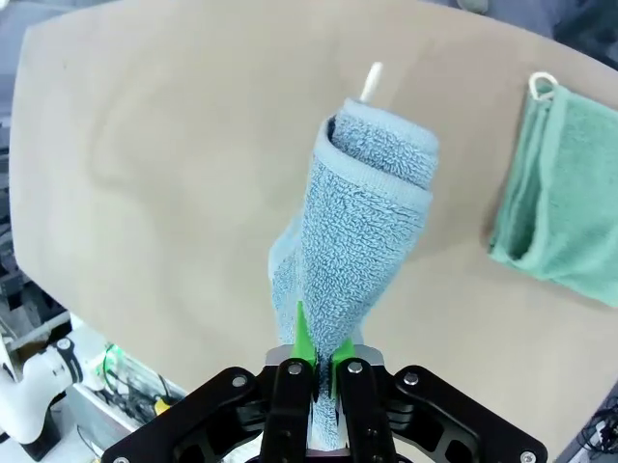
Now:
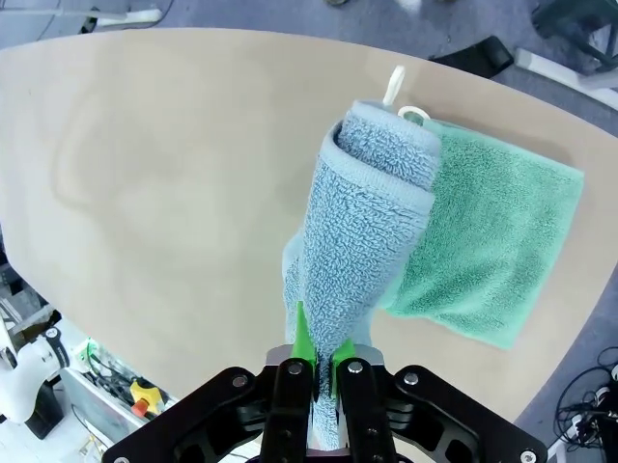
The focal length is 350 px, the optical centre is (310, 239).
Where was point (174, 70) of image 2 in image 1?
[273, 25]
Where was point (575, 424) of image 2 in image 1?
[599, 431]
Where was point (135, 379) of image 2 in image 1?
[159, 397]
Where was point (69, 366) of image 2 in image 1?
[81, 381]
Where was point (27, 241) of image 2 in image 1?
[44, 235]
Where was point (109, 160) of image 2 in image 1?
[173, 127]
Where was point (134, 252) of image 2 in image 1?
[196, 235]
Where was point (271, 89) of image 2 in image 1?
[395, 47]
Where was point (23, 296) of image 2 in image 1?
[21, 313]
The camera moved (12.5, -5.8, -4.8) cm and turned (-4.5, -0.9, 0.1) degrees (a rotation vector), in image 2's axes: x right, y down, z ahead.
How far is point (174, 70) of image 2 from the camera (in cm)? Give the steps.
In image 1: (273, 25)
Lens distortion: too large to triangulate
Depth by eye ≈ 35.9 cm
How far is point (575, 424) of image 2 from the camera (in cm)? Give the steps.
In image 1: (599, 431)
Lens distortion: too large to triangulate
Depth by eye ≈ 114.3 cm
